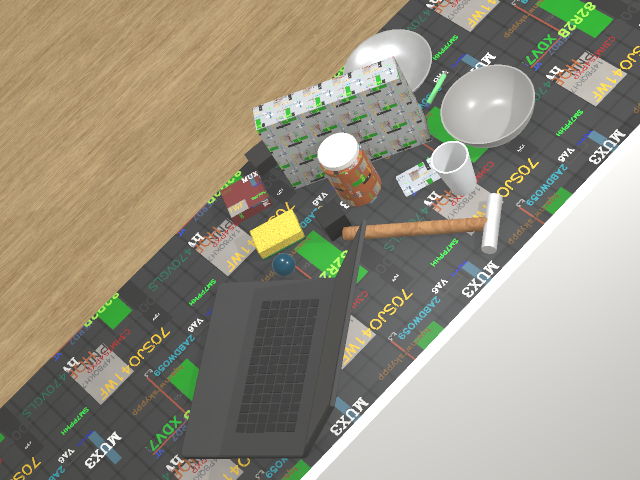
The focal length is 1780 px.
> Please tell me the depth of the hammer at column 442, row 226 as seen from the camera. Report lengths in m. Number only.
3.15
> please estimate depth for the sponge at column 277, row 234
Report lengths in m. Number only.
3.27
> Compute the depth of the bowl at column 488, row 106 in camera coordinates. Report lengths in m. Number only.
3.29
> What is the depth value of the box at column 342, row 108? Report lengths in m. Number only.
3.19
> Distance of point column 301, row 84 from camera < 3 meters?
Nope
> So how far away from us is point column 372, row 139 in this picture? Report lengths in m. Number only.
3.27
> Along the viewing direction, how far away is point column 338, row 158? Report lengths in m. Number only.
3.18
> Depth estimate for point column 323, row 317, please. Report lengths in m. Number only.
3.15
